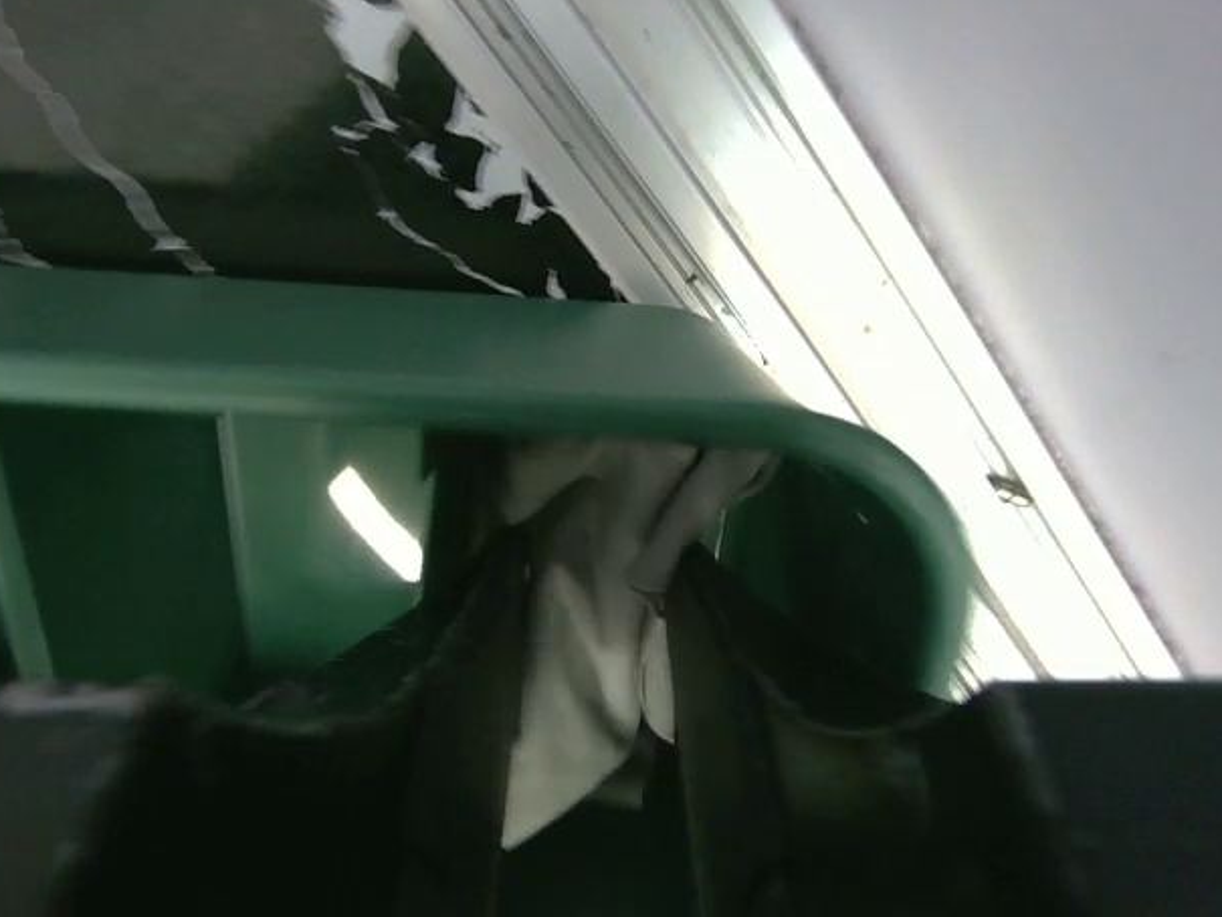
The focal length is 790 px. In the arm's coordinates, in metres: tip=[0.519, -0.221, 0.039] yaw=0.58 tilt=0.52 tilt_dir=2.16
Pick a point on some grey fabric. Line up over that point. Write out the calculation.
Grey fabric: pixel (647, 497)
Spot straight below the gripper: (584, 543)
Offset right in the image ≈ 0.011 m
Offset up in the image ≈ 0.012 m
Image right, in the arm's axes = (cos(yaw), sin(yaw)) = (cos(0.58), sin(0.58)) = (0.836, 0.548)
Image up, in the arm's axes = (-sin(yaw), cos(yaw)) = (-0.548, 0.836)
Move = offset right * image right + offset up * image up = 0.011 * (0.836, 0.548) + 0.012 * (-0.548, 0.836) = (0.003, 0.016) m
New position = tip + move = (0.519, -0.221) + (0.003, 0.016) = (0.522, -0.205) m
Distance to move = sqrt(0.003^2 + 0.016^2) = 0.016 m
Lined up before the move (within 0.02 m)? 0.016 < 0.02, so yes
